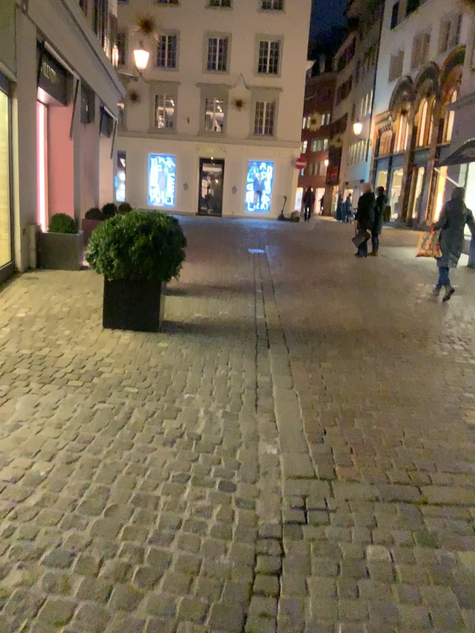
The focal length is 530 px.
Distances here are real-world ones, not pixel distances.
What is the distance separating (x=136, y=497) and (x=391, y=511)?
1090 millimetres

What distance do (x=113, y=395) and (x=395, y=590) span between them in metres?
1.98

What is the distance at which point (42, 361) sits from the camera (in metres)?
3.69

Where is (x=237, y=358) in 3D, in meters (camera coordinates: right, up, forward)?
(0.01, -0.39, 4.22)

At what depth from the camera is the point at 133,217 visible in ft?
14.7

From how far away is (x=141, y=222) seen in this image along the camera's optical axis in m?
4.46

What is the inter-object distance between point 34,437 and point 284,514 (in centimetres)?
128

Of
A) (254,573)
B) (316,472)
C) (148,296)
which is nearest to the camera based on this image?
(254,573)

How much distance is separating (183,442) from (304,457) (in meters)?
0.63

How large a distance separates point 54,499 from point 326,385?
6.97ft

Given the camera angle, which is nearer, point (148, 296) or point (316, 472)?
point (316, 472)

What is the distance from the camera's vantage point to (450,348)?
15.6 ft

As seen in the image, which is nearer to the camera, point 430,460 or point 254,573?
point 254,573

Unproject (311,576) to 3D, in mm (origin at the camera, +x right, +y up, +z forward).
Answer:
(266, -945, 1871)

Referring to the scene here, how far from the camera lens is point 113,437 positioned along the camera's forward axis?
2697 millimetres

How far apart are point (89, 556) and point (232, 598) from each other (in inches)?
20.4

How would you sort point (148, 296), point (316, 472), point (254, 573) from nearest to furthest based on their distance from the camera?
point (254, 573) < point (316, 472) < point (148, 296)

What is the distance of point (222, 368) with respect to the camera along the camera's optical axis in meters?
3.97

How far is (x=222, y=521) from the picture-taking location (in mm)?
2135

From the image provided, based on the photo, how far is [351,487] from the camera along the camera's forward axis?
2.45 meters

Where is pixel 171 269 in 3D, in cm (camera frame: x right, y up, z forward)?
(-59, 36, 473)

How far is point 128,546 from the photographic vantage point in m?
1.91
